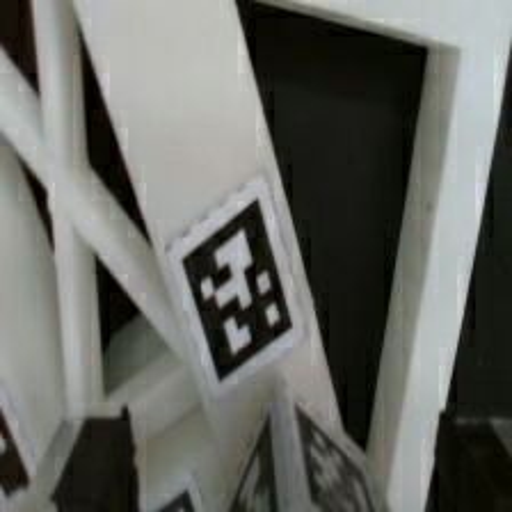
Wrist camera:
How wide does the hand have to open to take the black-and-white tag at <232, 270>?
Somewhere near 2.4cm.

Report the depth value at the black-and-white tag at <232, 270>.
Maybe 8.3cm.

